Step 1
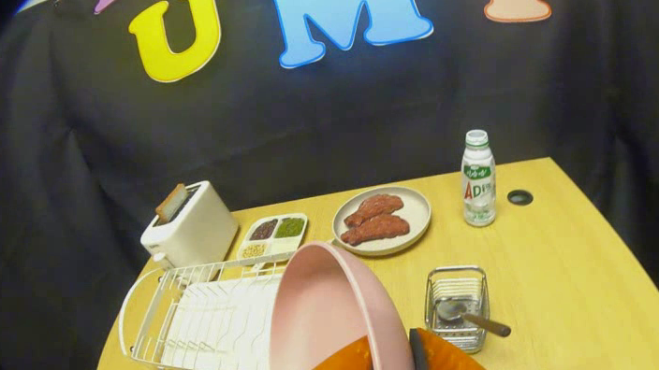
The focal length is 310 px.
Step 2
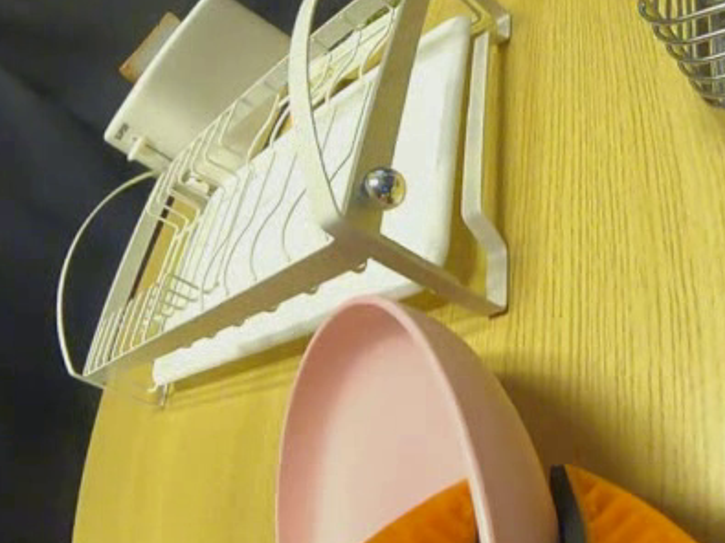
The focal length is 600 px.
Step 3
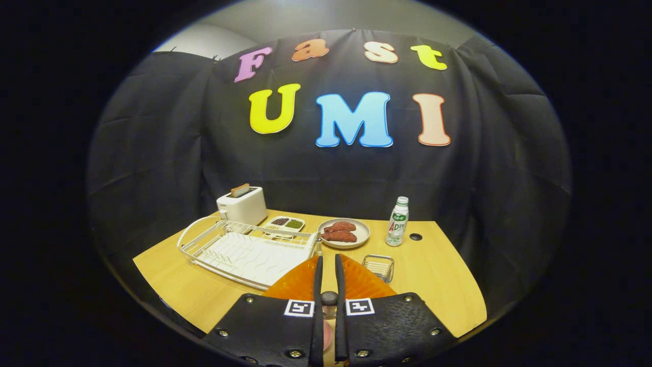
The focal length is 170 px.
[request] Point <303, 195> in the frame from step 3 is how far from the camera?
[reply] About 818 millimeters
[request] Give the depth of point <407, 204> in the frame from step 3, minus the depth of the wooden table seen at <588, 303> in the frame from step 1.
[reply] 206 millimeters
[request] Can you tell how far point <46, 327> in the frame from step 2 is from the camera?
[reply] About 944 millimeters
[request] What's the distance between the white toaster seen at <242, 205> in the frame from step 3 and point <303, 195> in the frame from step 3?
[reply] About 320 millimeters
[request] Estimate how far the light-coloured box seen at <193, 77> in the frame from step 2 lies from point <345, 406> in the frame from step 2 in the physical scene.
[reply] About 458 millimeters
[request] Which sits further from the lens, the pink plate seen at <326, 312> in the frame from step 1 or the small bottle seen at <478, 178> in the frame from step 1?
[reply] The small bottle
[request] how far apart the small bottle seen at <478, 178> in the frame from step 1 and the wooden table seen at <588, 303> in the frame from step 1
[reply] About 290 millimeters
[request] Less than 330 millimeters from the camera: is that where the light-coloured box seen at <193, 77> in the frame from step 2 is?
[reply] No
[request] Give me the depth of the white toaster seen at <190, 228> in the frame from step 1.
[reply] About 591 millimeters
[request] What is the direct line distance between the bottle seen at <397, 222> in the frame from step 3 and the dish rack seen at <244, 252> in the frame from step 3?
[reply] About 514 millimeters
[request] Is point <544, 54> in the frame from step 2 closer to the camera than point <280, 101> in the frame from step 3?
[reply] Yes
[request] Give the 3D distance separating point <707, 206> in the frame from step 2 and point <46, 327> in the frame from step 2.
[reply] About 1030 millimeters
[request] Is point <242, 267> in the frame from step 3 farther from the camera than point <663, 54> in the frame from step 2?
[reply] Yes
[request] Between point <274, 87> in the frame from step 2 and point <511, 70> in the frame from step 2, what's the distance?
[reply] About 241 millimeters
